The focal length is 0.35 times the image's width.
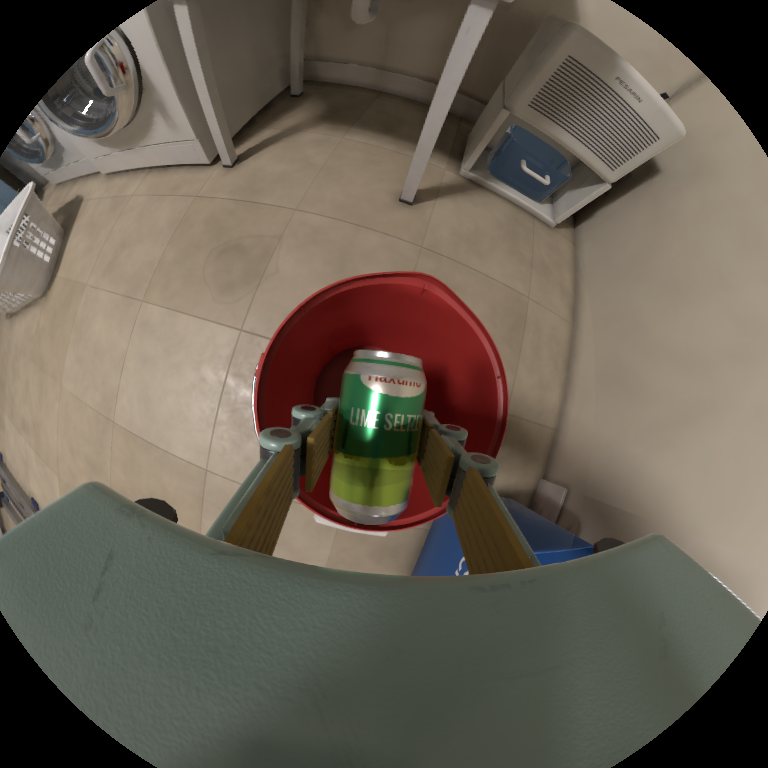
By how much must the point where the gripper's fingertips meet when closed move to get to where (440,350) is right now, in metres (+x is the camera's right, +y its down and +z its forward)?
(0.088, -0.086, 0.192)

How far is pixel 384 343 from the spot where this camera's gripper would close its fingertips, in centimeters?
31.7

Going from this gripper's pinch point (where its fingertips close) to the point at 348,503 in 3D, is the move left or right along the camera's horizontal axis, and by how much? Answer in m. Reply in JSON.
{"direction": "left", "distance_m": 0.019}

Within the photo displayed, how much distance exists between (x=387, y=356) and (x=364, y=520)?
0.372 ft

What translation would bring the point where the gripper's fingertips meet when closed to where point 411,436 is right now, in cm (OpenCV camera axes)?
(2.3, -0.1, -2.0)

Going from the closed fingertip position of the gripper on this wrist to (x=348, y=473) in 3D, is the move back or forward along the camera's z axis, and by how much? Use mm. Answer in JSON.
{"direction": "back", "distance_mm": 27}

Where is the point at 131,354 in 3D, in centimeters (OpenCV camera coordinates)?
(-59.3, -6.9, 43.1)

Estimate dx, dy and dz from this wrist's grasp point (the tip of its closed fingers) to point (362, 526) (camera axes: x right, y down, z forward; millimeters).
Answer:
(-19, 120, 68)

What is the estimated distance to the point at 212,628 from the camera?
0.045ft

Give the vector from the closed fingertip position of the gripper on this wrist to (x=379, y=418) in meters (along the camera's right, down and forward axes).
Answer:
(0.002, -0.015, -0.031)

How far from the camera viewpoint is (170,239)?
0.45m

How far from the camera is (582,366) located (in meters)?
0.57

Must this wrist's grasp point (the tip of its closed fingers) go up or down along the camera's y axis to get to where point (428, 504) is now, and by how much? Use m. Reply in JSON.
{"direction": "down", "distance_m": 0.107}

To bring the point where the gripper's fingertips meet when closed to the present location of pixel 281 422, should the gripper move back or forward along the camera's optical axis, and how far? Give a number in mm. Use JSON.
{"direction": "forward", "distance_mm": 105}

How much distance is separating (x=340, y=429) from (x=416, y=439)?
53mm

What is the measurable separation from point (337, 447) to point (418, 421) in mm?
59

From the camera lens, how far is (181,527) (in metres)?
0.03

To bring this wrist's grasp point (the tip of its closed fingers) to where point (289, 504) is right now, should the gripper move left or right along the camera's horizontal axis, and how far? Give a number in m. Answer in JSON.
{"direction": "left", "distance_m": 0.039}

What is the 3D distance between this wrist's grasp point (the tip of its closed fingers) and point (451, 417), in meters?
0.23

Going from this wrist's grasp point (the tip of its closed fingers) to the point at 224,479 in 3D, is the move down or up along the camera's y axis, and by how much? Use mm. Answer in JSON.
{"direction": "down", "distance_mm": 164}
